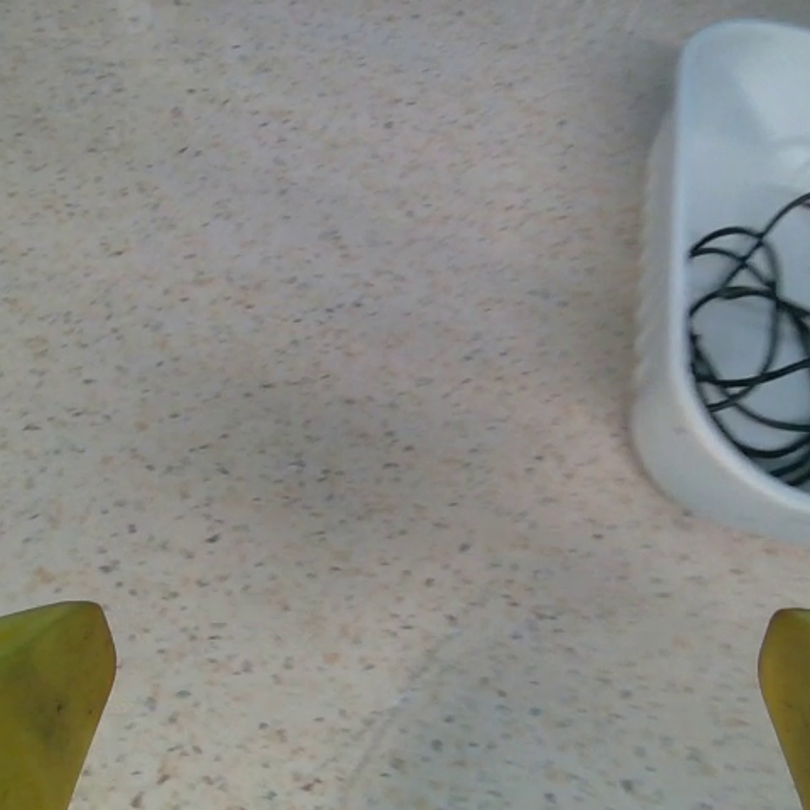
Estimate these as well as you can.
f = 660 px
gripper to the white plastic tub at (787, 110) move?? left right up down fwd back Answer: 7 inches to the right, 2 inches up, 12 inches forward
